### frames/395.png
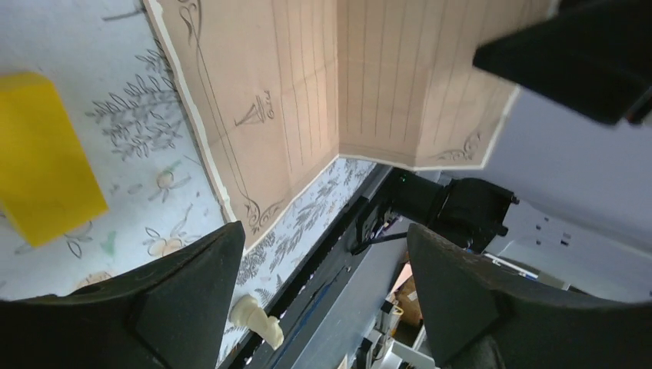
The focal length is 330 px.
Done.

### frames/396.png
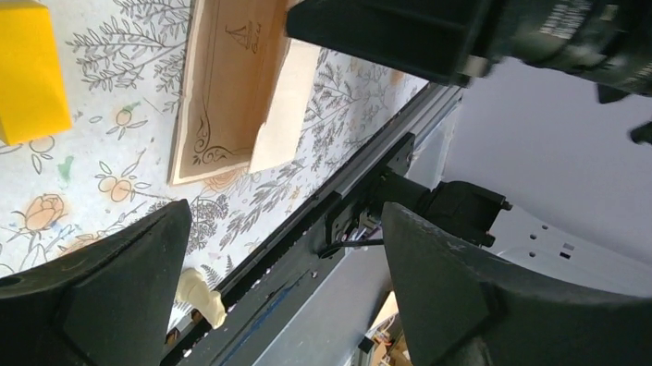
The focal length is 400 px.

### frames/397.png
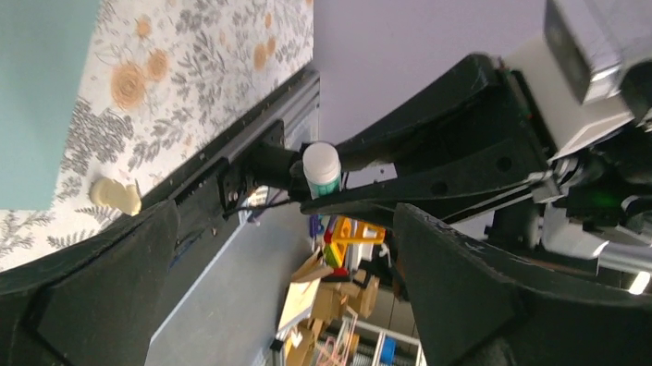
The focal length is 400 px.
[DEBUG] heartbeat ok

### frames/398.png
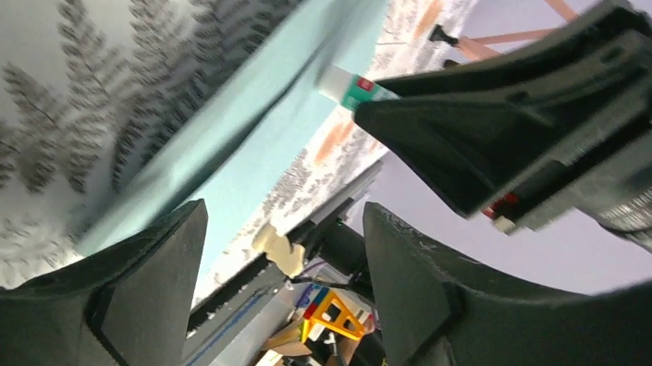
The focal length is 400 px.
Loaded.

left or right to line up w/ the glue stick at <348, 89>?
Should be right.
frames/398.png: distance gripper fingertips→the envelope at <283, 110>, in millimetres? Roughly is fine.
My estimate: 69mm.
